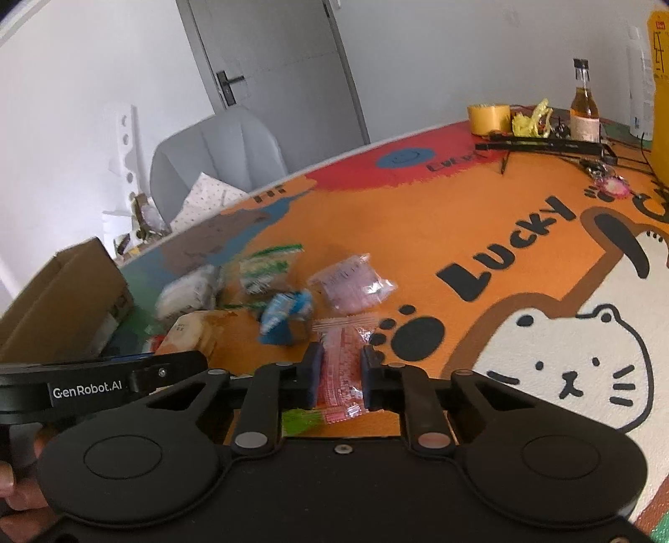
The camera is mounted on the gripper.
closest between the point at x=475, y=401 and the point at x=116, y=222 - the point at x=475, y=401
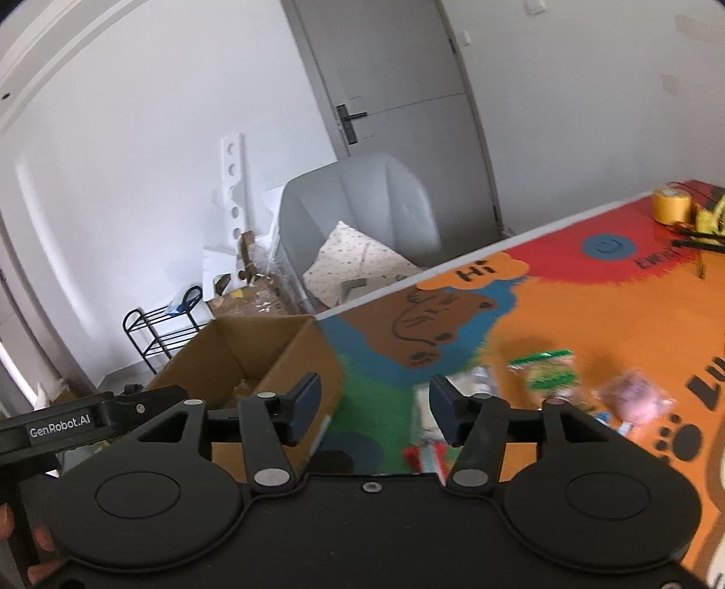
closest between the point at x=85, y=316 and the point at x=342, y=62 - the point at x=342, y=62
